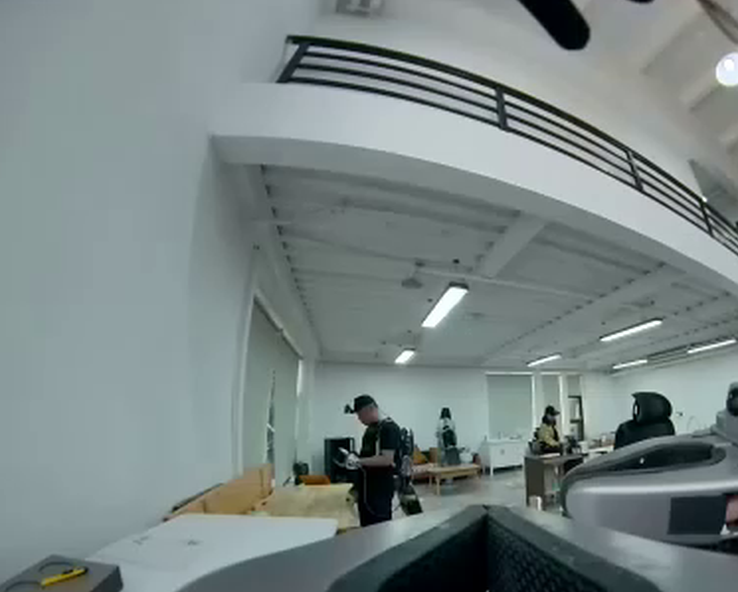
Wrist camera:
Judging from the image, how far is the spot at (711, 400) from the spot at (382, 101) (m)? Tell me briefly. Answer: 6.40 meters
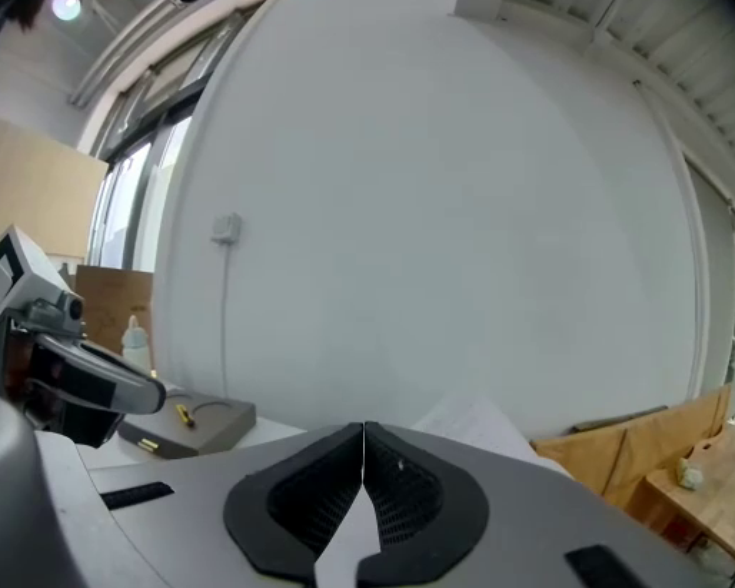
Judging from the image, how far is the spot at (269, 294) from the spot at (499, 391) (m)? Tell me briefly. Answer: 0.66 meters
